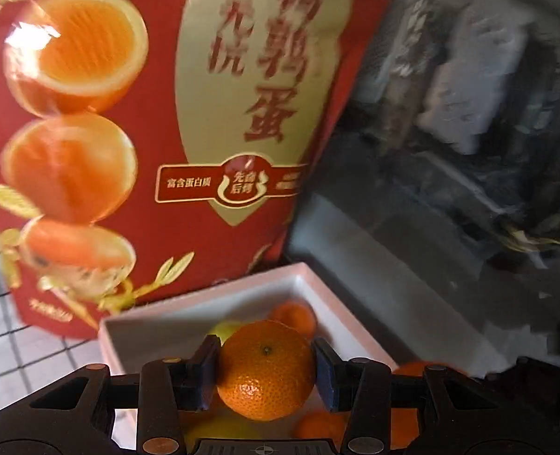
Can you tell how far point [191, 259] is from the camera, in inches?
~9.8 in
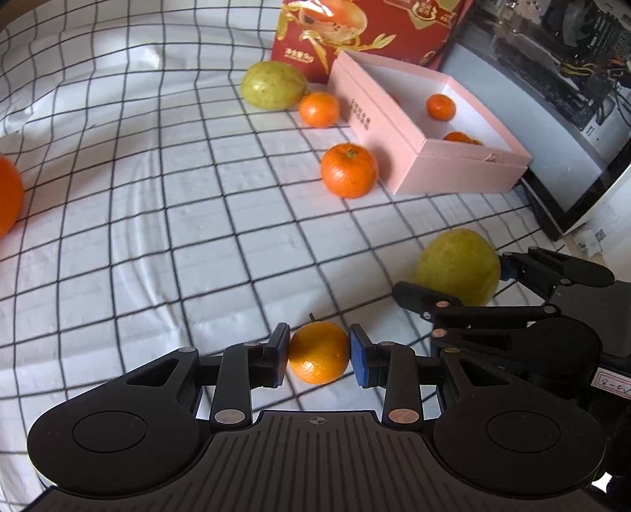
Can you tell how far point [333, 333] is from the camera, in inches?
~5.4 in
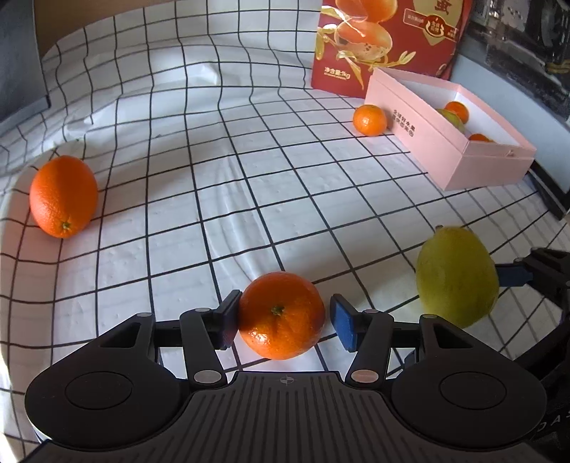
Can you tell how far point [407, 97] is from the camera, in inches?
~10.5 in
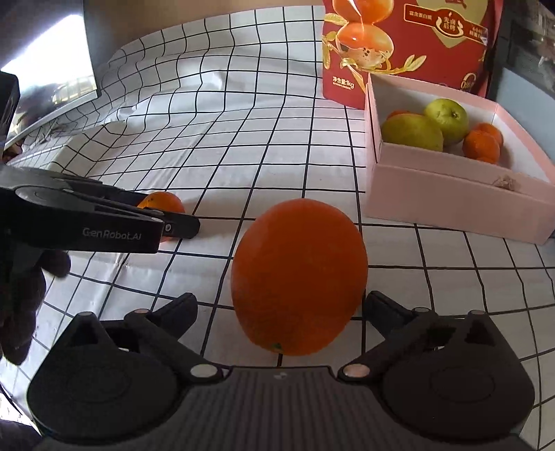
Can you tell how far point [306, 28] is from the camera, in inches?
~12.8 in
